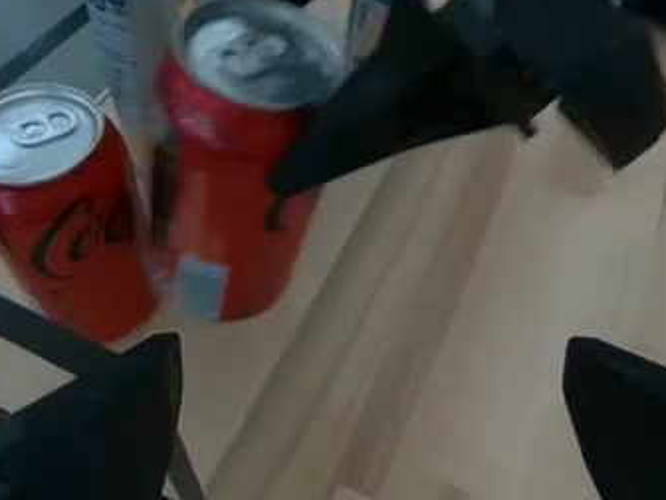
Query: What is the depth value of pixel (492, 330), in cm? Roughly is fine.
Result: Maybe 40 cm.
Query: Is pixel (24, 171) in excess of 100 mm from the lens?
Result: Yes
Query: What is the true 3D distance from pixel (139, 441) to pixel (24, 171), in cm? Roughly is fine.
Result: Looks like 18 cm.
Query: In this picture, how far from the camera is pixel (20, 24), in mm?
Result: The depth is 1933 mm.
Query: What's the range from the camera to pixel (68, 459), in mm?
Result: Somewhere near 62 mm.
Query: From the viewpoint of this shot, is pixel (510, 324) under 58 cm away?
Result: Yes
